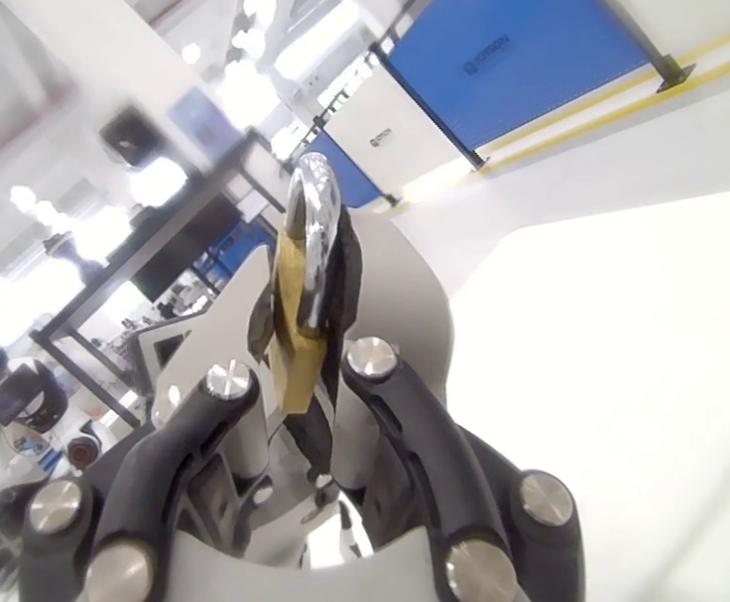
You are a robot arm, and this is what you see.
Checking: how far is the brass padlock at [296, 347] from my camera right now in m?
0.11
Camera-to-pixel [539, 65] range in m?
2.51
From this vantage point, how far off is pixel [601, 322] in m?
0.47
Pixel [601, 322] and the brass padlock at [296, 347]: distance in m?
0.43
I'd like the distance from the camera to pixel [484, 284]. Use m.
0.71
